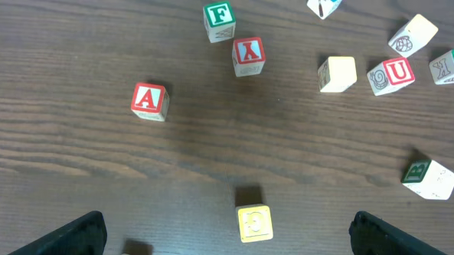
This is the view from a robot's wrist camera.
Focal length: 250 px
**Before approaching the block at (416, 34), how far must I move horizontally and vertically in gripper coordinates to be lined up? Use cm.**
Right by 21.7cm, up by 5.5cm

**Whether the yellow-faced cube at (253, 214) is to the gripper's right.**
Yes

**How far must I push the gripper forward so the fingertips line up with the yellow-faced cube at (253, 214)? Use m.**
0.107m

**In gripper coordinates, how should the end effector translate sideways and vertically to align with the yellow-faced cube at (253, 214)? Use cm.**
Right by 2.7cm, down by 9.5cm

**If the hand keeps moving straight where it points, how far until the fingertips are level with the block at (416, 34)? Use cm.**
23.4cm

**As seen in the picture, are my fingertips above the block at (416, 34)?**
No

